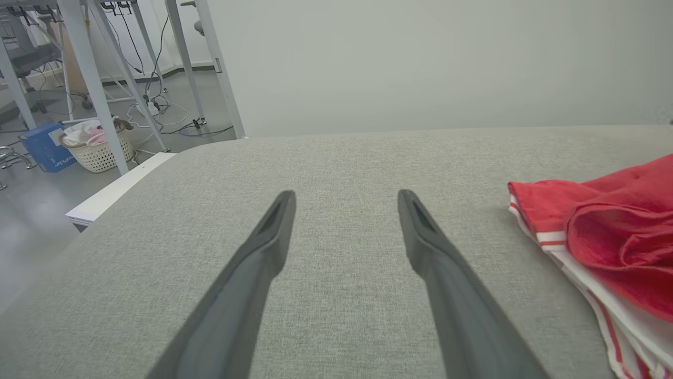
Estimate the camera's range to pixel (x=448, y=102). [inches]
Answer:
25 in
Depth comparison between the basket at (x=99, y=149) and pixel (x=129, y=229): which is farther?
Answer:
the basket at (x=99, y=149)
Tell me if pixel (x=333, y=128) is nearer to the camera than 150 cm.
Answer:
yep
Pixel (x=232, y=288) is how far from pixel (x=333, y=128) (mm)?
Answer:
665 mm
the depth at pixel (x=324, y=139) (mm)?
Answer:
436 mm
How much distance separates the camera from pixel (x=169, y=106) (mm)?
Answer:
1961 mm
